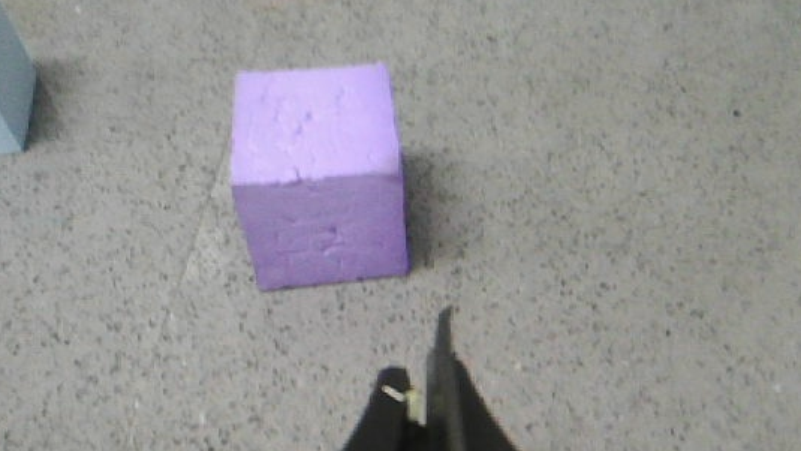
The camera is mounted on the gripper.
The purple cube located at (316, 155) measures 5.6 centimetres across.
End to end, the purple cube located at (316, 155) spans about 8.1 centimetres.
